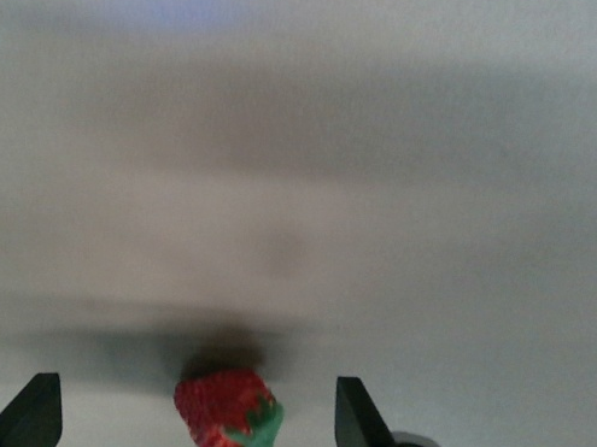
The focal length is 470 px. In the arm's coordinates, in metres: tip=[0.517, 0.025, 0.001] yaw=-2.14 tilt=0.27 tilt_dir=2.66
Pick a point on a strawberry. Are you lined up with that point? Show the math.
Strawberry: at (228, 409)
Where the gripper would land: (202, 384)
Error right in the image: about 0.009 m
Error up in the image: about 0.002 m
Image right, in the arm's axes = (cos(yaw), sin(yaw)) = (cos(-2.14), sin(-2.14)) = (-0.539, -0.842)
Image up, in the arm's axes = (-sin(yaw), cos(yaw)) = (0.842, -0.539)
Move = error right * image right + error up * image up = 0.009 * (-0.539, -0.842) + 0.002 * (0.842, -0.539) = (-0.003, -0.009) m
Goal = tip + move = (0.517, 0.025) + (-0.003, -0.009) = (0.514, 0.016) m
Distance to move = sqrt((-0.003)^2 + (-0.009)^2) = 0.009 m
Lined up (within 0.02 m)? 0.009 < 0.02, so yes
